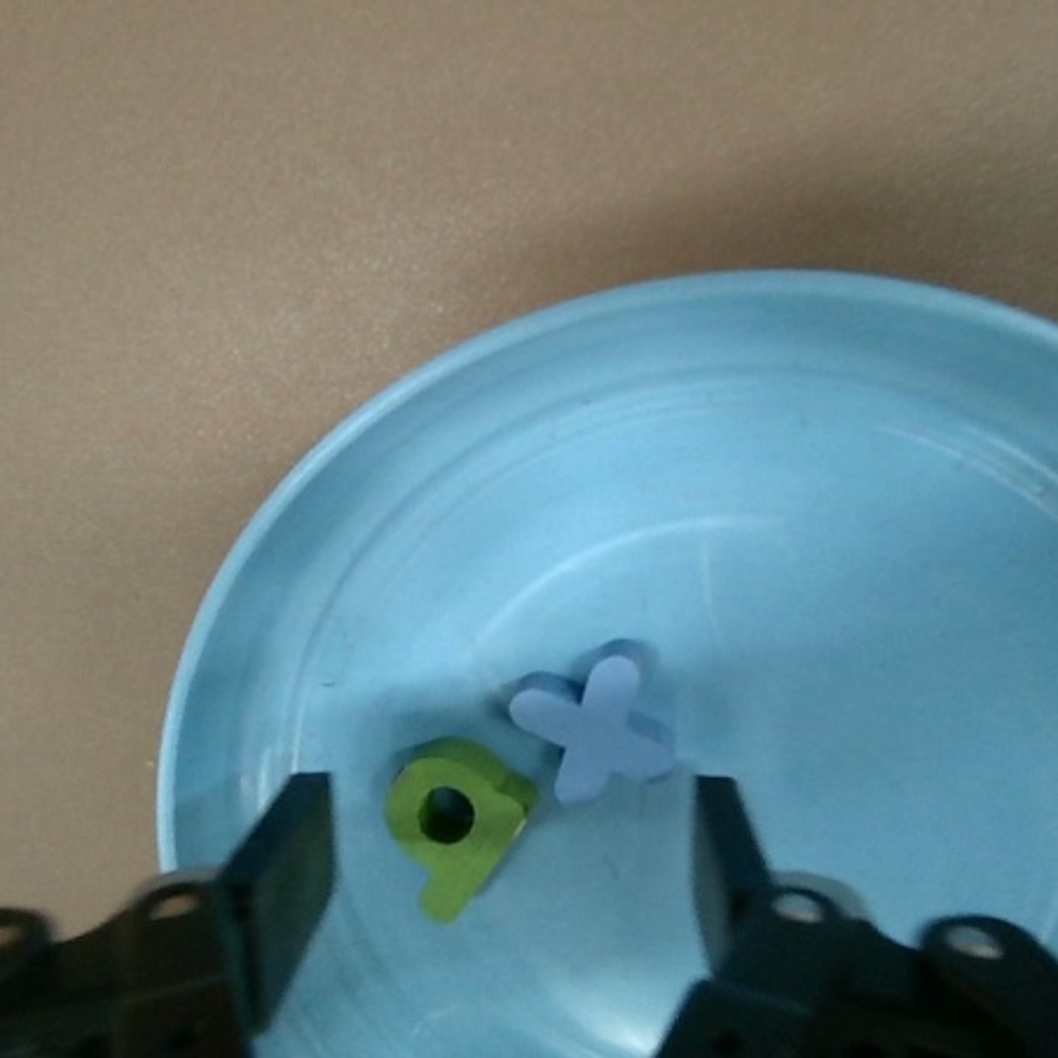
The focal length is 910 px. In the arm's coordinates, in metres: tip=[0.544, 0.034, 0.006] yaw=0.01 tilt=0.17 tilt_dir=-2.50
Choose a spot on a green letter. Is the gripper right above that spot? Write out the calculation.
Green letter: pixel (455, 818)
Where the gripper would land: (509, 849)
Error right in the image ≈ -0.012 m
Error up in the image ≈ 0.003 m
Image right, in the arm's axes = (cos(yaw), sin(yaw)) = (cos(0.01), sin(0.01)) = (1.000, 0.010)
Image up, in the arm's axes = (-sin(yaw), cos(yaw)) = (-0.010, 1.000)
Move = error right · image right + error up · image up = -0.012 · (1.000, 0.010) + 0.003 · (-0.010, 1.000) = (-0.012, 0.003) m
Target = tip + move = (0.544, 0.034) + (-0.012, 0.003) = (0.532, 0.037) m
Distance to move = √((-0.012)² + 0.003²) = 0.012 m
Lined up (within 0.02 m)? 0.012 < 0.02, so yes
